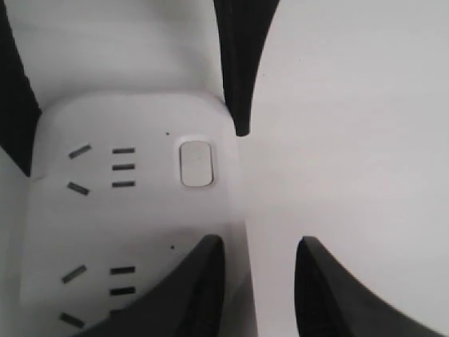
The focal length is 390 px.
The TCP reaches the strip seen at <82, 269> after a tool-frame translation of 0.053m to the left, 0.005m up and 0.002m forward.
